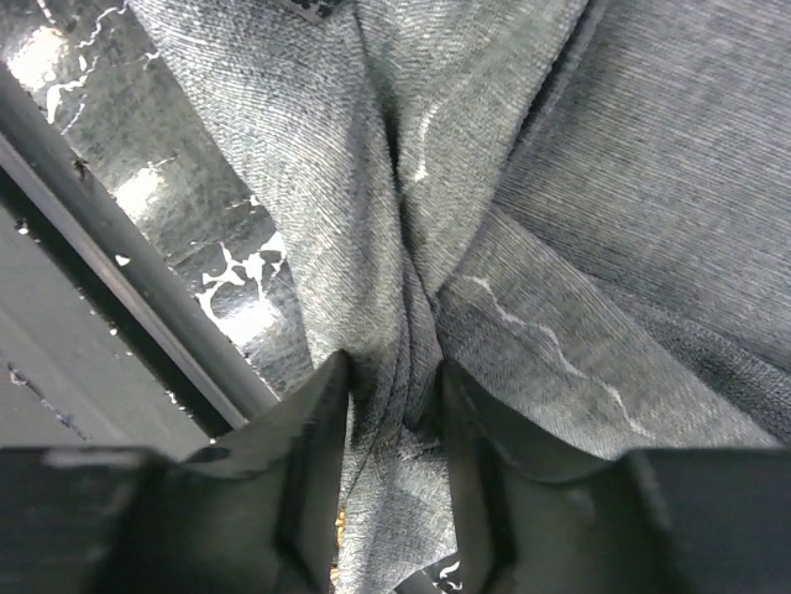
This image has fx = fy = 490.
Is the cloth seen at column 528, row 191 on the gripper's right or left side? right
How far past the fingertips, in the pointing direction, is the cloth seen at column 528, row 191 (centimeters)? 2.8 cm
